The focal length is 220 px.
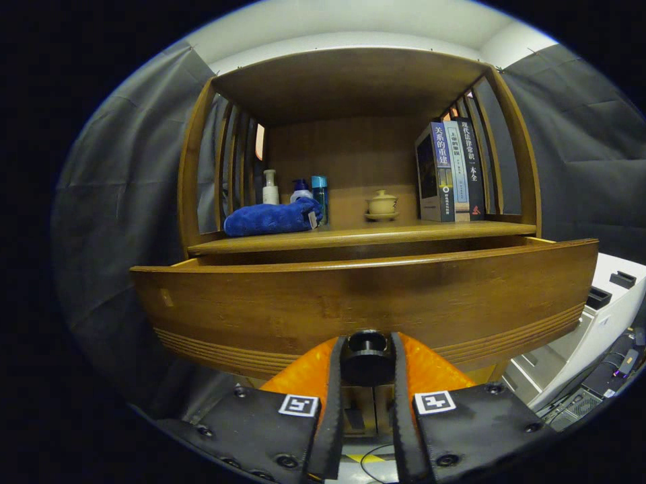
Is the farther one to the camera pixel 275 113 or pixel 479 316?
pixel 275 113

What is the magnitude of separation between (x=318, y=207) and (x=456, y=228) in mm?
356

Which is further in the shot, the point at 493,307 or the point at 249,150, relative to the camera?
the point at 249,150

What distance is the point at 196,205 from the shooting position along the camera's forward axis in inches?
14.51

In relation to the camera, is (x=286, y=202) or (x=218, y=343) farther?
(x=286, y=202)

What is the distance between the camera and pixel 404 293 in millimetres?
134

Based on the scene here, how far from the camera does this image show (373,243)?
283 mm

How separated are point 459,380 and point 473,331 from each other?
8.8 cm

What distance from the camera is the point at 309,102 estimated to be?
0.508m

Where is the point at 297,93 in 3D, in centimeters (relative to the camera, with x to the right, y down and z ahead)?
(-9.3, -44.3, 45.0)

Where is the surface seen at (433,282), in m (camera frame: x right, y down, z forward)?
(0.072, 0.031, 0.130)

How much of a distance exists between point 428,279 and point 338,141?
65.0 centimetres

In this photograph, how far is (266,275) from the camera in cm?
14.8

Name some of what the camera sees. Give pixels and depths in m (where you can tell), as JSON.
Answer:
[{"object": "slim teal bottle", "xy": [320, 195], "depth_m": 0.606}, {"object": "cabinet", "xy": [363, 161], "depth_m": 0.640}, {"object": "drawer", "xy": [363, 303], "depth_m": 0.140}, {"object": "countertop", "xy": [363, 235], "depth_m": 0.285}, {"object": "white pump bottle", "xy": [271, 186], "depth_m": 0.635}, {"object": "white machine", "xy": [595, 315]}]

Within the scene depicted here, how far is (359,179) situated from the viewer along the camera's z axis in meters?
0.650

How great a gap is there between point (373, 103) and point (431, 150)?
27.1 cm

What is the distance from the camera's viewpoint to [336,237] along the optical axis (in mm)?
292

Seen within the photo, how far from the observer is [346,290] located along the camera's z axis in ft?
0.460
